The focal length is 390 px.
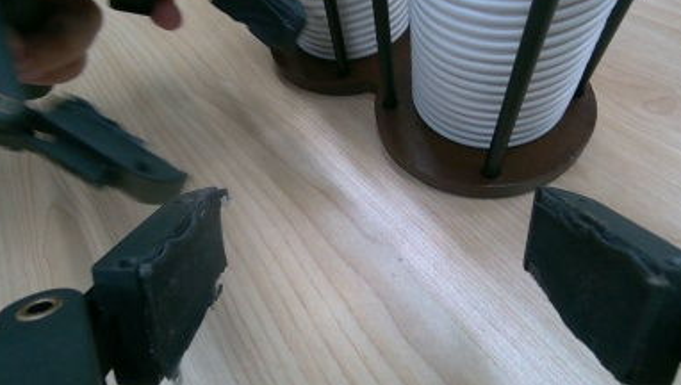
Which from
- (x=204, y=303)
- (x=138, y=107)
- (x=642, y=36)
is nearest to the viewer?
(x=204, y=303)

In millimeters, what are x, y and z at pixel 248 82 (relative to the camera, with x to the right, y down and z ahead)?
(-60, -72, 253)

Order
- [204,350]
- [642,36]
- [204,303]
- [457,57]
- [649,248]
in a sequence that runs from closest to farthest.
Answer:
1. [649,248]
2. [204,303]
3. [457,57]
4. [204,350]
5. [642,36]

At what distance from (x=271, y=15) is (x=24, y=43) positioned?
9.6cm

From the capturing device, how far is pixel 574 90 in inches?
6.69

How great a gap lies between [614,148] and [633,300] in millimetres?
151

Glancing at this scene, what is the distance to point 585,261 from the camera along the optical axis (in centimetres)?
7.3

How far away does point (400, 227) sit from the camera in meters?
0.182

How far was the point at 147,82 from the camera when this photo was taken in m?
0.273

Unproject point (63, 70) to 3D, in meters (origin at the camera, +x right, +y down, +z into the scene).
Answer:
(-0.122, -0.054, 0.170)

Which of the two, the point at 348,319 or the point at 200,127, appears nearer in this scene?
the point at 348,319

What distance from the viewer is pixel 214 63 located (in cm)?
27.1

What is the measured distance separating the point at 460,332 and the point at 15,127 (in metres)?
0.169

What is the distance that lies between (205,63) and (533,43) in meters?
0.228

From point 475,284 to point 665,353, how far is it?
0.330ft

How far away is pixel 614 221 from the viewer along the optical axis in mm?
71

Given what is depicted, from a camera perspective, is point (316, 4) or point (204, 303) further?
point (316, 4)

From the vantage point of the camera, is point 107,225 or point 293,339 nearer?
point 293,339

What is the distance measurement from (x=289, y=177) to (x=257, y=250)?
4.3 cm

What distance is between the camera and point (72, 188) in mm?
234

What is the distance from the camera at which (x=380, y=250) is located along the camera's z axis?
0.178 meters

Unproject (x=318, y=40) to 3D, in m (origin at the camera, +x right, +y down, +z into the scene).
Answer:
(-0.013, -0.088, 0.222)

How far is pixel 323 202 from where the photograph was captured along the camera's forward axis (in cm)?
19.7
